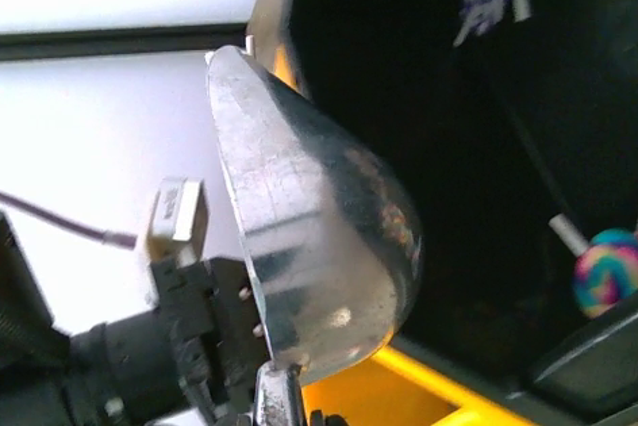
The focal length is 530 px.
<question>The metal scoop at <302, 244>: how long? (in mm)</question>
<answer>60</answer>
